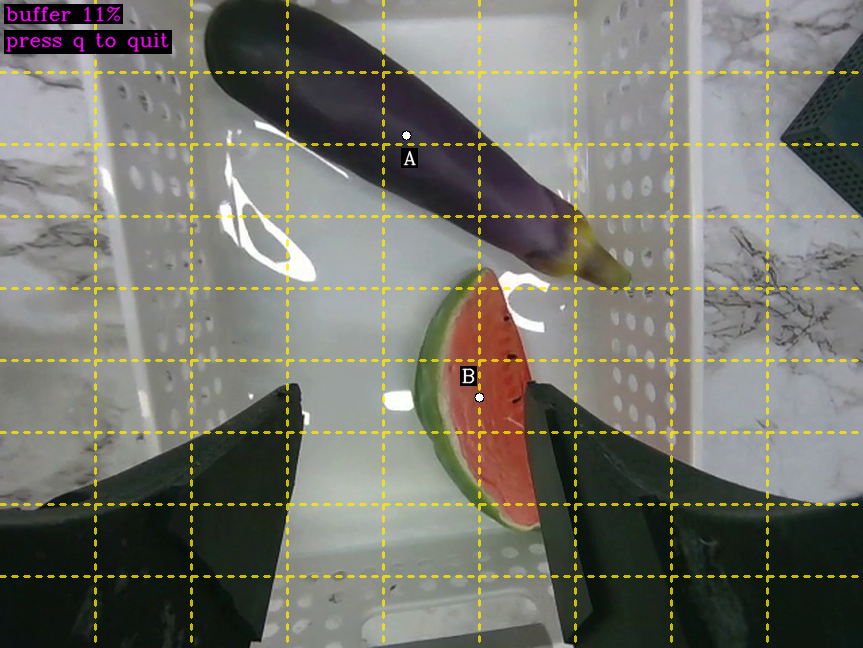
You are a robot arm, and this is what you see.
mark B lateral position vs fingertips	Right by 1.0 inches.
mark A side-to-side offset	Left by 0.2 inches.
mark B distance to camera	9.8 inches.
